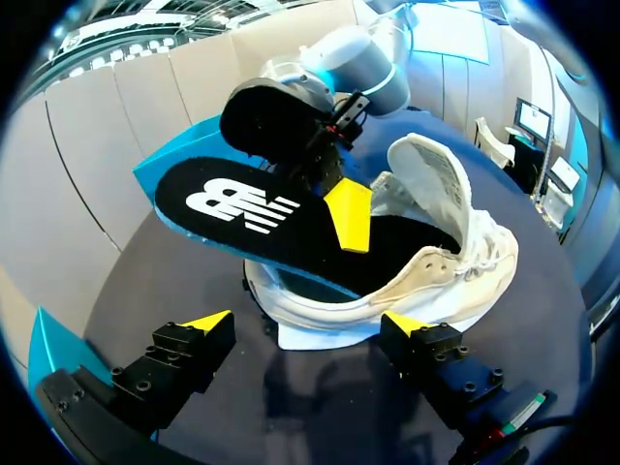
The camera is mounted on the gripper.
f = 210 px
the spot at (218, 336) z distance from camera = 0.09 m.
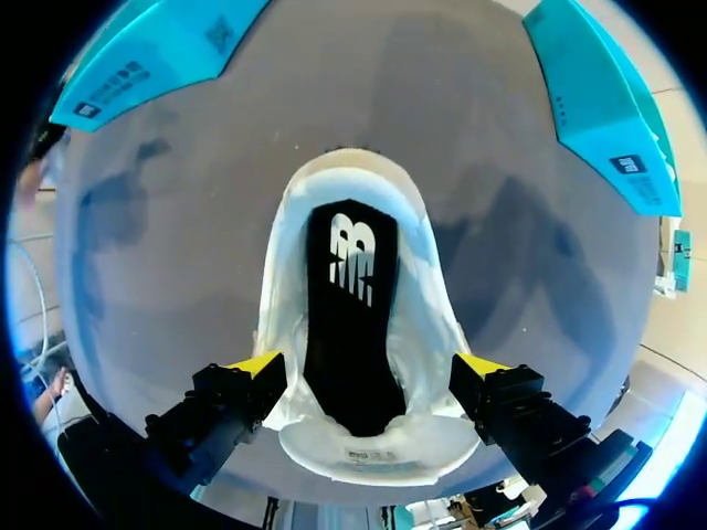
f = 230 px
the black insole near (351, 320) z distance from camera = 0.16 m.
